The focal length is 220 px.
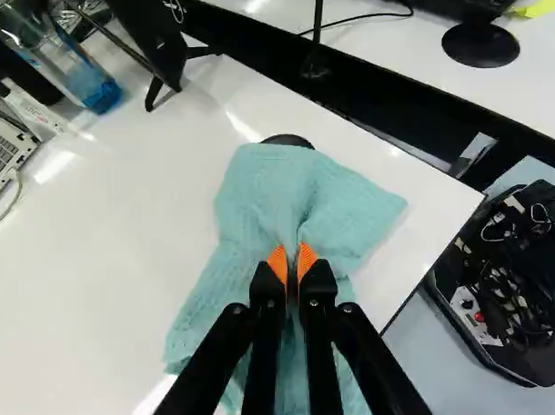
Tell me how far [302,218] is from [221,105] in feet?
0.722

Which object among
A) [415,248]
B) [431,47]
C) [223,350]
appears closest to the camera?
[223,350]

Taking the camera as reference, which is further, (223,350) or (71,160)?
(71,160)

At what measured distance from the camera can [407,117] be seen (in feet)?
0.881

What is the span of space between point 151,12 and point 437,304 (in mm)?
1087

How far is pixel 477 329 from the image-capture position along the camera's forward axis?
0.637 metres

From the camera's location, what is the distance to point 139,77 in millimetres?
406

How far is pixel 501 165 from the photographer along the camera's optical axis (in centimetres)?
41.8

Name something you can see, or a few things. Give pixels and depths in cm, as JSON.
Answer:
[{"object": "desk", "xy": [91, 271], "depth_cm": 26.1}]

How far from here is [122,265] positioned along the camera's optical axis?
0.832 feet

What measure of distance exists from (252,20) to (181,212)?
356mm

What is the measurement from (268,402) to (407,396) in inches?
2.09

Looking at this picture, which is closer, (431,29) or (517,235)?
(431,29)

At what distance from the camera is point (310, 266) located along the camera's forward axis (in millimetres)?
155

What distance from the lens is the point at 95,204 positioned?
0.303 m

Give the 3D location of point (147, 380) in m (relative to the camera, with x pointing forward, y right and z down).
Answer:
(0.196, -0.118, 0.158)

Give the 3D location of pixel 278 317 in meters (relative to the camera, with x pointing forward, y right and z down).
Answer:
(0.118, 0.001, 0.061)

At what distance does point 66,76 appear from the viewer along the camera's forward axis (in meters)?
0.323
